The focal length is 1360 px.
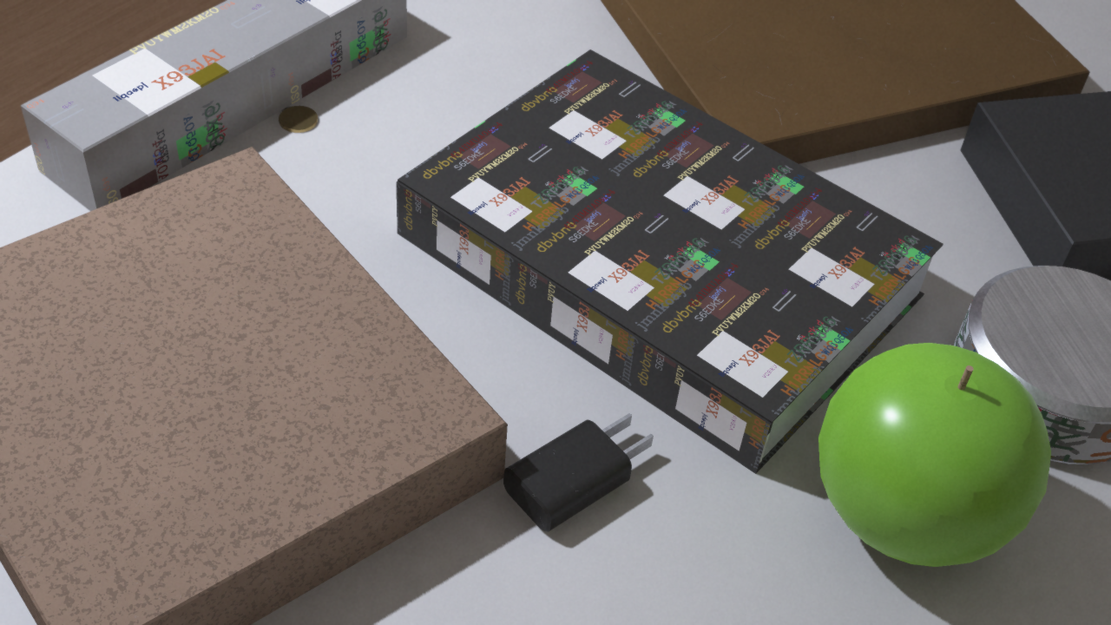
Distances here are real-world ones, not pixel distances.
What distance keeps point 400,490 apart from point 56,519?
0.378 ft

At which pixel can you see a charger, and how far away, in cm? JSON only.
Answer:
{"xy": [571, 472], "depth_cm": 50.8}

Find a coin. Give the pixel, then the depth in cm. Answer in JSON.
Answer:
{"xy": [298, 119], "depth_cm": 65.8}

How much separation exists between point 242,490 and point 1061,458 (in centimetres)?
31.7

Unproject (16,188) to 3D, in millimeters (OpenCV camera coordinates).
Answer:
(-243, -56, 615)

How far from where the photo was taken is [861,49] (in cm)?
69.8

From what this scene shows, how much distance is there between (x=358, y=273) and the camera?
54.5cm

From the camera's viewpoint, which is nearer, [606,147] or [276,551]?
[276,551]

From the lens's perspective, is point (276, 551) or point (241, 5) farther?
point (241, 5)

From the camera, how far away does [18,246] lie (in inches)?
21.35

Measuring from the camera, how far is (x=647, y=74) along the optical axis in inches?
27.75

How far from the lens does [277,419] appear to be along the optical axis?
1.614 ft

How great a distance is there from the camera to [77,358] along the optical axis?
0.505m

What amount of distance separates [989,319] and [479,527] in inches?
8.73

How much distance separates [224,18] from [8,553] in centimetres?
29.8

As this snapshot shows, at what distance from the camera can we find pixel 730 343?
536mm

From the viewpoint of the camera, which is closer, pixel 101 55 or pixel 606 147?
pixel 606 147

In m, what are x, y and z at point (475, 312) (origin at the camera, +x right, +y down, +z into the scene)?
(-0.034, 0.000, 0.582)

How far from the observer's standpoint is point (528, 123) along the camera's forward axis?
2.036ft
